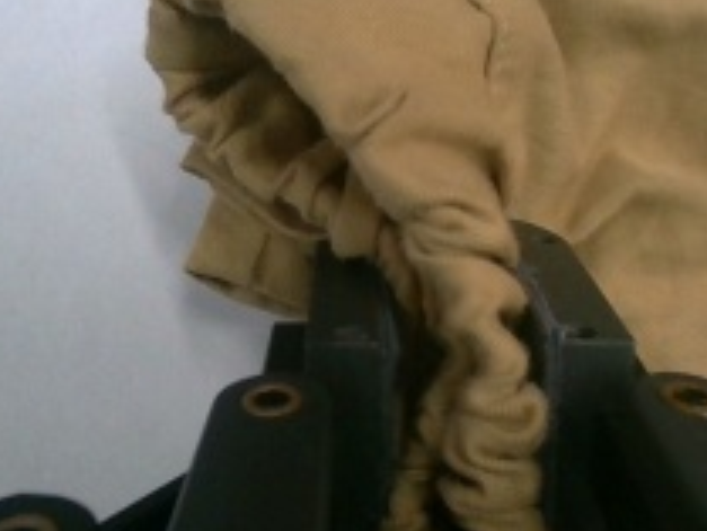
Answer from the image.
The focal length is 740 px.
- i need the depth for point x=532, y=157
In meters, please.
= 0.086
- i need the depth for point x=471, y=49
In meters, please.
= 0.083
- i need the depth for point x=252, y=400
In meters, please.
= 0.069
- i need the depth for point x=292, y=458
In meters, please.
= 0.062
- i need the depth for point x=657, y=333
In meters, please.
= 0.087
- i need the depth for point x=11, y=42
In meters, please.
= 0.126
